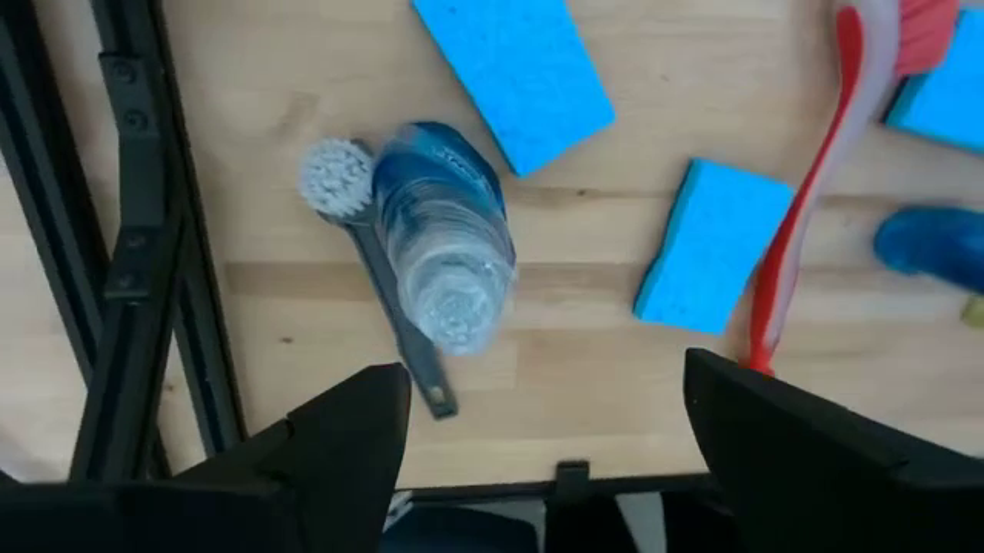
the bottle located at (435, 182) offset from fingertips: 1.3 inches to the left, 1.1 inches up, 3.3 inches forward
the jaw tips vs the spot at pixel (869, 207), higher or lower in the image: lower
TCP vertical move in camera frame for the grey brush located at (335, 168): up
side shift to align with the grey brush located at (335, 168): 3.5 inches to the left
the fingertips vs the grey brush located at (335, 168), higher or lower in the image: lower
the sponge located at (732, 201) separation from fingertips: 9.2 inches
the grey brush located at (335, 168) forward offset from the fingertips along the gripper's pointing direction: 5.8 inches
